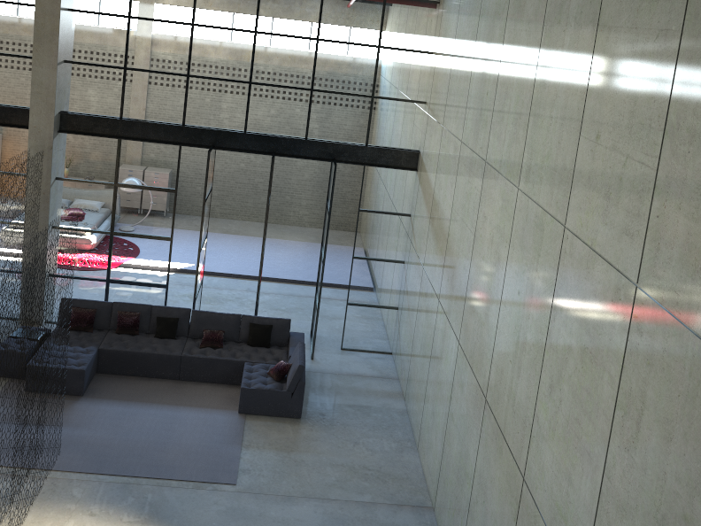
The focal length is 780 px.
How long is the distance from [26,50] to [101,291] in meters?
4.46

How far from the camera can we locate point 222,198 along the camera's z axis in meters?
21.9

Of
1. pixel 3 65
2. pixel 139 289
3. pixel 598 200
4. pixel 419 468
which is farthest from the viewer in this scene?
pixel 139 289

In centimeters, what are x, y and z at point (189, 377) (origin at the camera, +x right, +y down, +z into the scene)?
(-257, 179, 1294)

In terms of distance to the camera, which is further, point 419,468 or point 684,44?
point 419,468

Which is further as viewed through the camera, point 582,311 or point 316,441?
point 316,441

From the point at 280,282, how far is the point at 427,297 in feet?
21.0

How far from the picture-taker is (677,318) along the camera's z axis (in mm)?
4719

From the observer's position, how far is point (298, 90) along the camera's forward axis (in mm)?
13288

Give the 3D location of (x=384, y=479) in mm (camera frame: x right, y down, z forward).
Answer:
(455, 2848, 11149)

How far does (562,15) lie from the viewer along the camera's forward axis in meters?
6.85

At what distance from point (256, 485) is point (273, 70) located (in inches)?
260

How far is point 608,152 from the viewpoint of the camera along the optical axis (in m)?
5.74

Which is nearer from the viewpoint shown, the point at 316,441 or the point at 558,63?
the point at 558,63

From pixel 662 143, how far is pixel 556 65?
2258mm

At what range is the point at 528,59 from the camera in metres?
7.77

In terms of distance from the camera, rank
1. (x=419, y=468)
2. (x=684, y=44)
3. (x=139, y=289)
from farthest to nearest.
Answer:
1. (x=139, y=289)
2. (x=419, y=468)
3. (x=684, y=44)

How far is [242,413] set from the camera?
1224 cm

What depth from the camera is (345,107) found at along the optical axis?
13432mm

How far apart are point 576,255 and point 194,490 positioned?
20.5 feet

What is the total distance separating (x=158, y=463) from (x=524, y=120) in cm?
658

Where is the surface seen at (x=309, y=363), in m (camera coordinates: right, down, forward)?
(-0.72, 1.71, 14.14)

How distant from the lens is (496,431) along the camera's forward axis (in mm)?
8151
